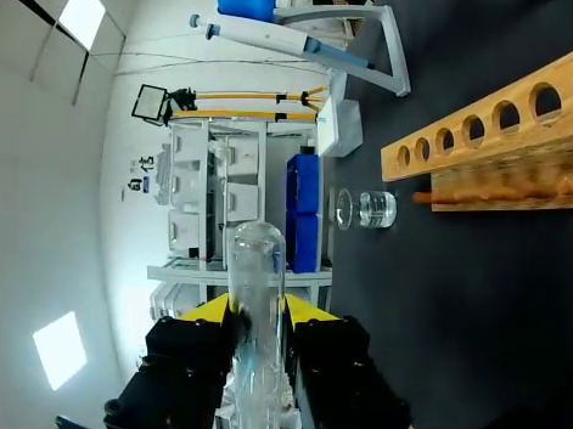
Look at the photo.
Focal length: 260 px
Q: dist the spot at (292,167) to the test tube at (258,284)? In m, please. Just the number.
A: 2.102
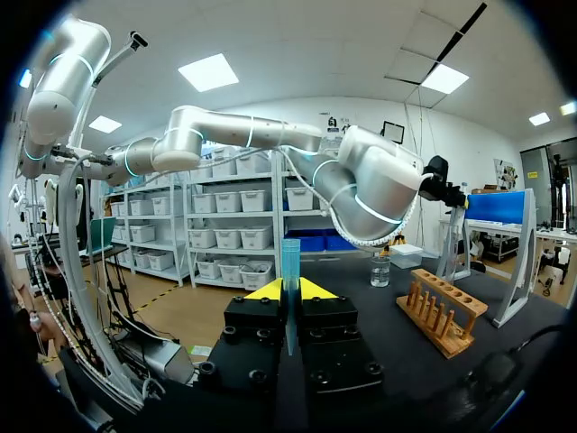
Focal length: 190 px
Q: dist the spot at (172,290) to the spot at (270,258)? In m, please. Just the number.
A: 1.397
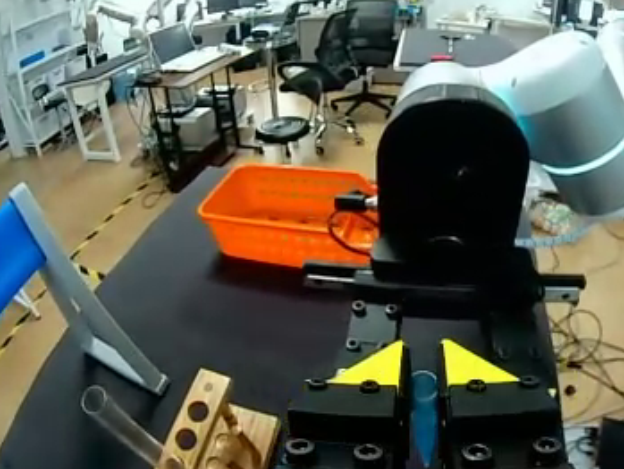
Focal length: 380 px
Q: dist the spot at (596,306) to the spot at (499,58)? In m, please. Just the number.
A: 1.334
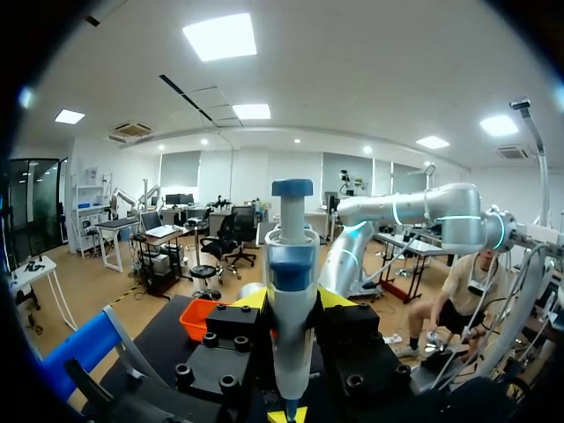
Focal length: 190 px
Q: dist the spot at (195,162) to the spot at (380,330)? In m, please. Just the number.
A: 5.955
